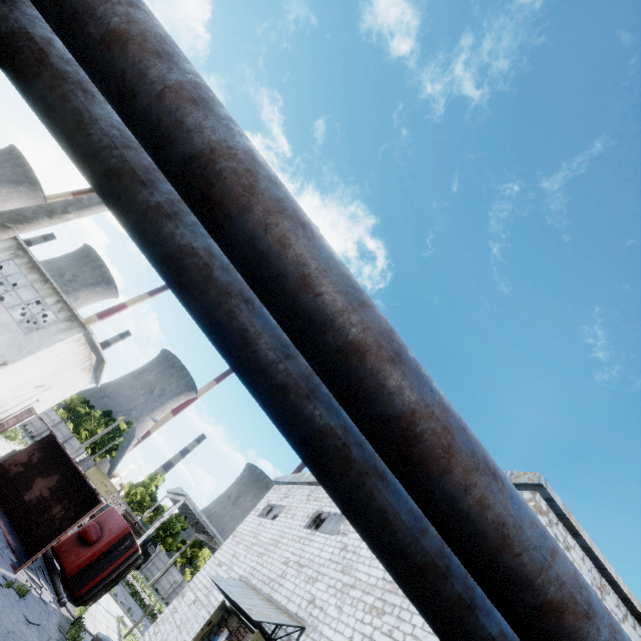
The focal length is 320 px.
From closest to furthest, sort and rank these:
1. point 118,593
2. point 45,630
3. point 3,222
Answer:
point 3,222 → point 45,630 → point 118,593

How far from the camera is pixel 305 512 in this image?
55.4ft

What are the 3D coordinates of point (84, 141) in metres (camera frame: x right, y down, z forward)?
(-1.91, -1.45, 2.60)

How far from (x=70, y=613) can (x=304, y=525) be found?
10.1 meters

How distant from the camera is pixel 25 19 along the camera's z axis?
8.68ft

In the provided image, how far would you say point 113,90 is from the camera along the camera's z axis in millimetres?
1885

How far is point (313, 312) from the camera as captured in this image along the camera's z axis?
5.97ft

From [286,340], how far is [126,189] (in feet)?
5.85

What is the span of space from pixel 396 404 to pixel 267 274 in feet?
3.41

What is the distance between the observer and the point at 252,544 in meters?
17.7

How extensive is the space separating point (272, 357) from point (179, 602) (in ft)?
73.6

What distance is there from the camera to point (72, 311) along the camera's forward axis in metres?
23.4

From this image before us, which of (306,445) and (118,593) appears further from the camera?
(118,593)

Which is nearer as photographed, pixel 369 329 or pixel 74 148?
pixel 369 329

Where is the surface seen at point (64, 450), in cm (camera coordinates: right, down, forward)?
(-1250, 634, 1566)

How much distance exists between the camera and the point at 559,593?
1843mm

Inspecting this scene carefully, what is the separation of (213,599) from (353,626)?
32.3 feet

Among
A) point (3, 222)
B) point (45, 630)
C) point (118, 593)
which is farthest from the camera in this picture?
point (118, 593)

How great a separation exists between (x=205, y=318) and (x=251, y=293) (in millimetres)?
435

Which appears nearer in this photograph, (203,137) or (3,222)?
(203,137)

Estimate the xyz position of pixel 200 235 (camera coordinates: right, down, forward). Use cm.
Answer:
(-101, -72, 271)

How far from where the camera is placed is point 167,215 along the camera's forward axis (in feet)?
8.63

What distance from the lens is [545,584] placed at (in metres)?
1.83
